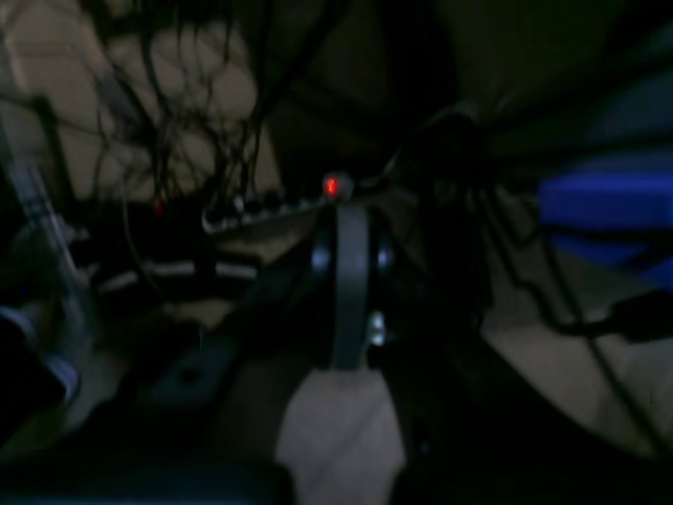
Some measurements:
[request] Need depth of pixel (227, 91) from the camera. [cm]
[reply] Estimated at 26.7 centimeters.
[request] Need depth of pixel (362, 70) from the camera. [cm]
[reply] Estimated at 25.1 centimeters.
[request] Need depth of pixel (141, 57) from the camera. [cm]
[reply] Estimated at 26.8 centimeters.
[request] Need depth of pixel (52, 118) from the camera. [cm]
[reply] Estimated at 28.5 centimeters.
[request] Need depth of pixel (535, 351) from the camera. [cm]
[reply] Estimated at 29.1 centimeters.
